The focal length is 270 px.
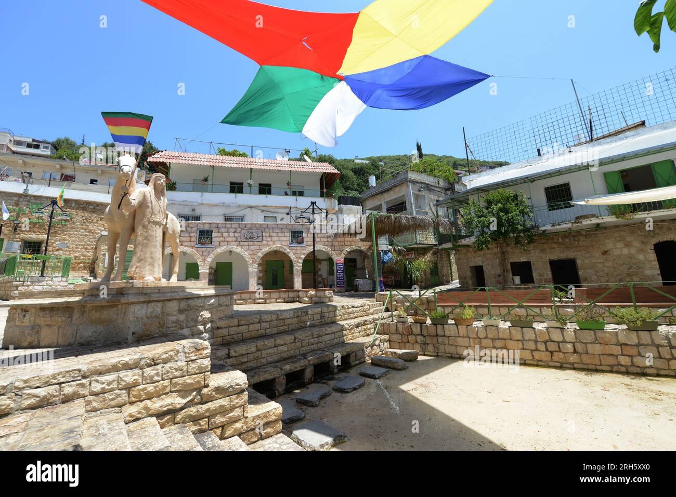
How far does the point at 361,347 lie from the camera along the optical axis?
7574mm

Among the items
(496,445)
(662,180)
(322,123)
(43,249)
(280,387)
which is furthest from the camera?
(43,249)

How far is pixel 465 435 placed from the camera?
402cm

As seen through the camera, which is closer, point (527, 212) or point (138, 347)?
point (138, 347)

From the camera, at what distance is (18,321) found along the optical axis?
324cm

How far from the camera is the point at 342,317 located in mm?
8688

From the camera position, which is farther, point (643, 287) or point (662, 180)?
point (662, 180)

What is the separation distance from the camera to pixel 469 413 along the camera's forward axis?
186 inches

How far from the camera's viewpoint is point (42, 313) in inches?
129

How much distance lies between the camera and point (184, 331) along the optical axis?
14.1 feet

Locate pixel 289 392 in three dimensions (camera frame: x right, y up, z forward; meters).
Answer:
(-1.02, -3.05, 5.69)

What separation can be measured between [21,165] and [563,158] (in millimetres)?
42807

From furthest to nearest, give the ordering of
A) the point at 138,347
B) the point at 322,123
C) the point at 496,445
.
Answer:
the point at 322,123 > the point at 496,445 > the point at 138,347

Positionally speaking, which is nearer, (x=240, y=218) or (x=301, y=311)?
(x=301, y=311)

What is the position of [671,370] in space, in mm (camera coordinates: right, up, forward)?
(7293, -2660, 5906)

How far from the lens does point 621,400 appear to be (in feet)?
16.4

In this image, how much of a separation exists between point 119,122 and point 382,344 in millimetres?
8313

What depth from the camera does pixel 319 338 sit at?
7.05 metres

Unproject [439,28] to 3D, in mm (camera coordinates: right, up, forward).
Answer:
(1673, 3628, 4445)

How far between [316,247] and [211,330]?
39.8 feet

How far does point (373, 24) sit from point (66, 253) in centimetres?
2377

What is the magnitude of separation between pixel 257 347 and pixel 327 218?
16.3 m

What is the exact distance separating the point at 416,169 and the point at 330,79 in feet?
75.1
